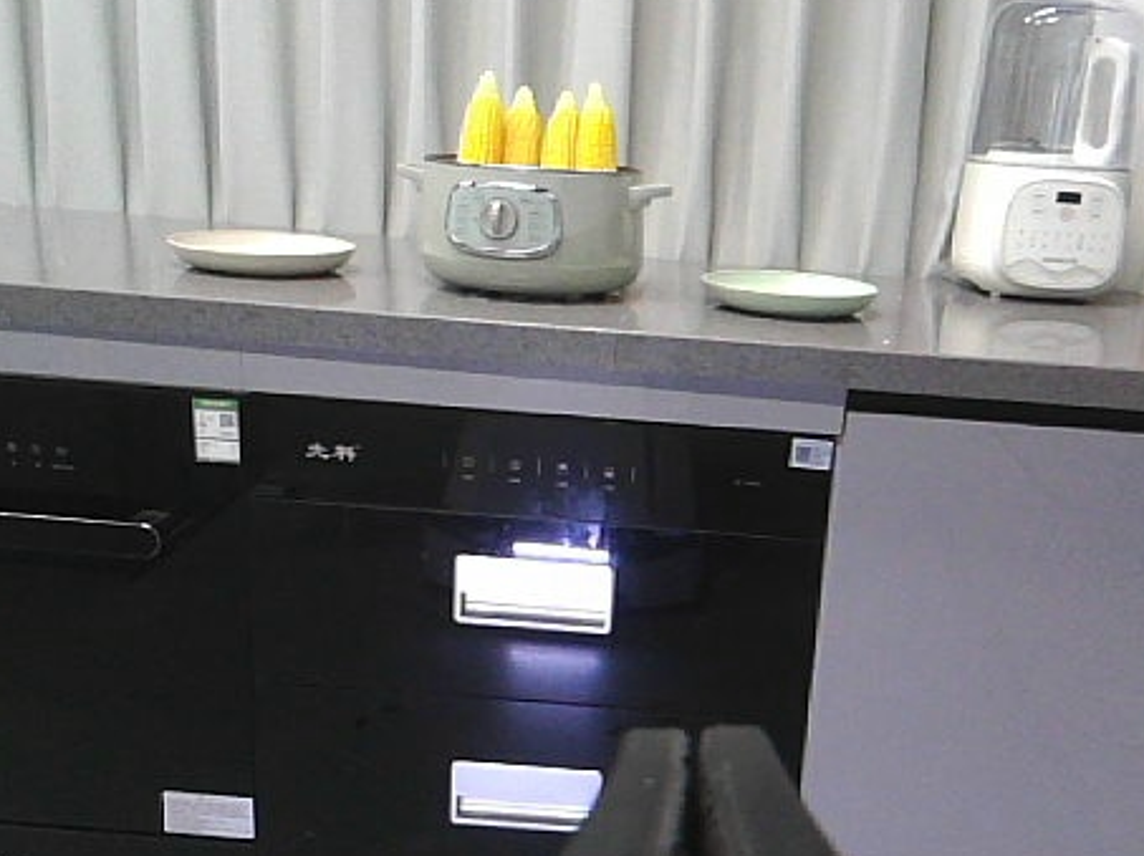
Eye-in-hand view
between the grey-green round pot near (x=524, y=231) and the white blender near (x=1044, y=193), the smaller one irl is the grey-green round pot.
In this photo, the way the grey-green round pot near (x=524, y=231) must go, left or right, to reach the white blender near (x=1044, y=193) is right.
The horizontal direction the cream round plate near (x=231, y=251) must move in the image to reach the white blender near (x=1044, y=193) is right.
